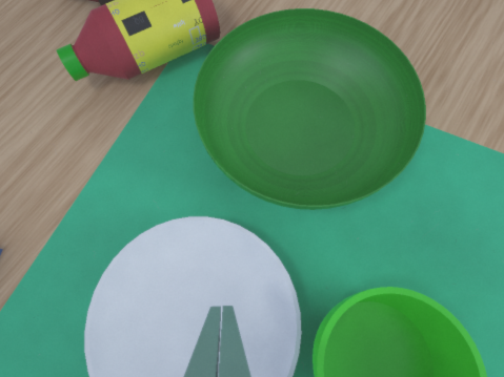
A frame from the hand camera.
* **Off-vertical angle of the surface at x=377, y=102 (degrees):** 56
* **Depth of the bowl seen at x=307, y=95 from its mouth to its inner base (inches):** 1.8
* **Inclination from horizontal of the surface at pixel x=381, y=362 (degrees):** 0
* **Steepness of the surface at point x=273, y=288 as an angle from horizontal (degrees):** 40
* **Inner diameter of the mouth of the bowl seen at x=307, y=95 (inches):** 7.0
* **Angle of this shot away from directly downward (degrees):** 18
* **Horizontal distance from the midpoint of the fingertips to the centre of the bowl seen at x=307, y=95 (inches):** 6.6
